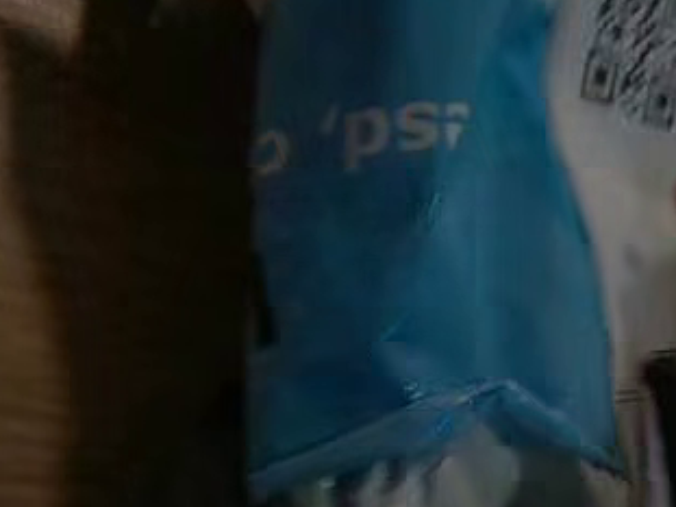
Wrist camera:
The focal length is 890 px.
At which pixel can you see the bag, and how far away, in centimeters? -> (407, 231), 8.3 centimeters
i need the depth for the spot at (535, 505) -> 8.8 centimeters
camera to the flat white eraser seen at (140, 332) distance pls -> not found
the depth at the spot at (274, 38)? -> 9.3 centimeters
